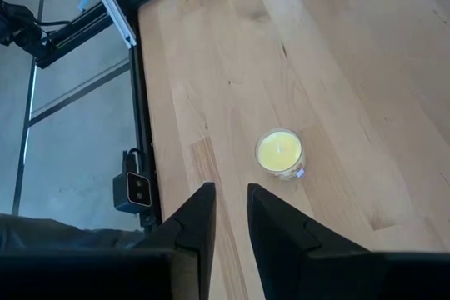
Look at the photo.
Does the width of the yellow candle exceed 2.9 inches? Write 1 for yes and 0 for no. 0
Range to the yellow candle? 11.6 inches
